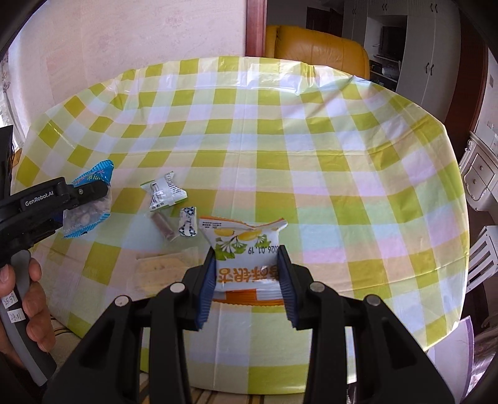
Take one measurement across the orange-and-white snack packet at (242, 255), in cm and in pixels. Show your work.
Real size ≈ 4.1 cm
Opposite edges: (241, 290), (243, 222)
Size in the image = sqrt((243 - 241)^2 + (290 - 222)^2) = 68 px
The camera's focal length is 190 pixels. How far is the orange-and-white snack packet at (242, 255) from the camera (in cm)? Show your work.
Distance from the camera = focal length * real size / size in the image = 190 * 4.1 / 68 = 11.5 cm
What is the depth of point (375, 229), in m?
0.232
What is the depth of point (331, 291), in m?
0.073
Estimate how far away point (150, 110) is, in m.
0.421
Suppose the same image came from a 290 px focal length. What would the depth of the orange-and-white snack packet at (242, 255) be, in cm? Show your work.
Distance from the camera = focal length * real size / size in the image = 290 * 4.1 / 68 = 17.5 cm
